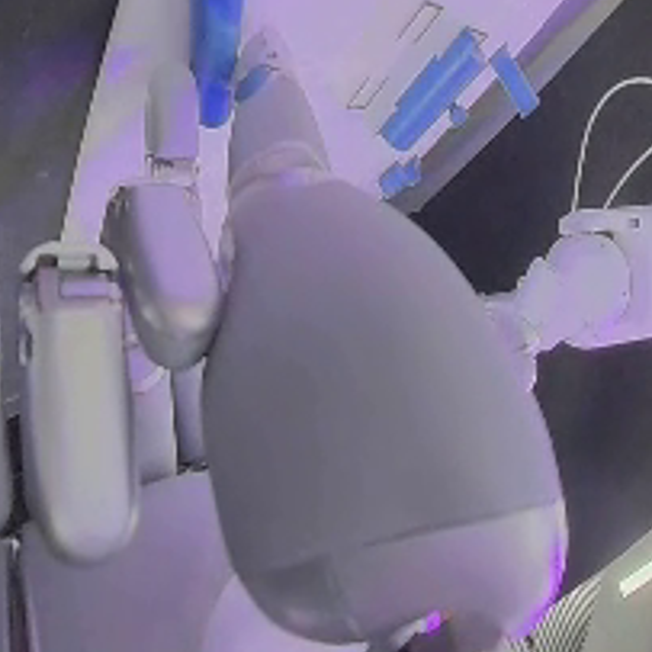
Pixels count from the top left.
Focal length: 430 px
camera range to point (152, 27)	0.094 metres
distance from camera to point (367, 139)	0.269 metres
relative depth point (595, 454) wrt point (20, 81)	0.947 metres
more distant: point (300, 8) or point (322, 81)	point (322, 81)
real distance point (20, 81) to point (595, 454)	1.270 metres
